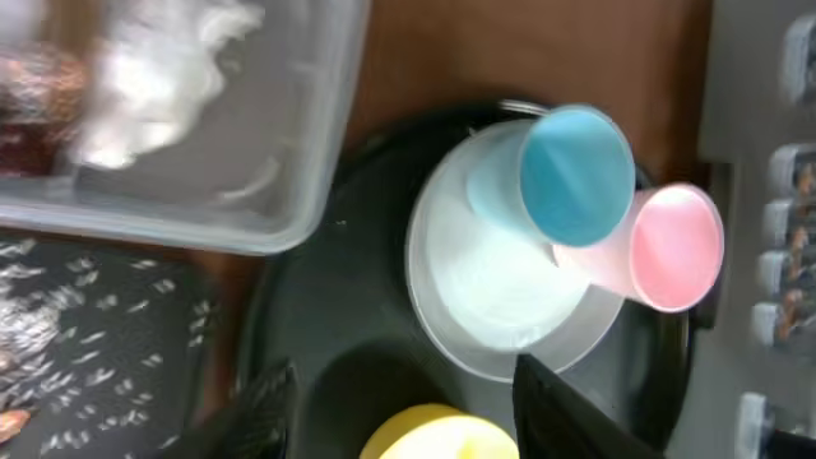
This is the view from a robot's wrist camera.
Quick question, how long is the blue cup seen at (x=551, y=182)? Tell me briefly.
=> Estimated 10.3 centimetres.
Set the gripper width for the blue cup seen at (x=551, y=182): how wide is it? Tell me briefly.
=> 7.0 centimetres, roughly.
